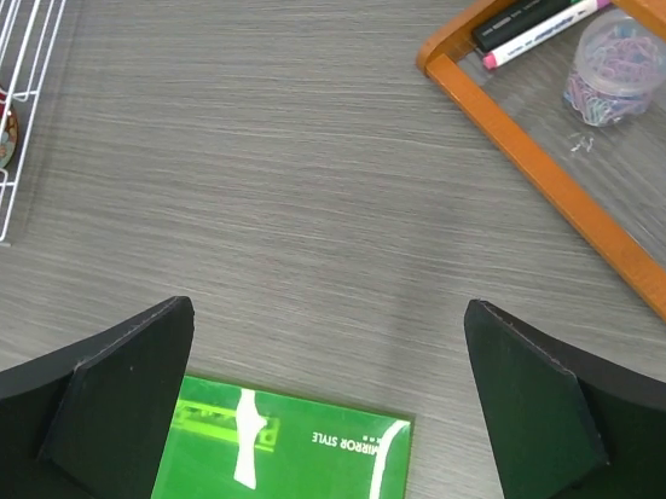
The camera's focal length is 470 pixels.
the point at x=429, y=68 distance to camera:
38.0 cm.
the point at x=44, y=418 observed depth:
7.4 cm.
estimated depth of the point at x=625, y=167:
34.4 cm.
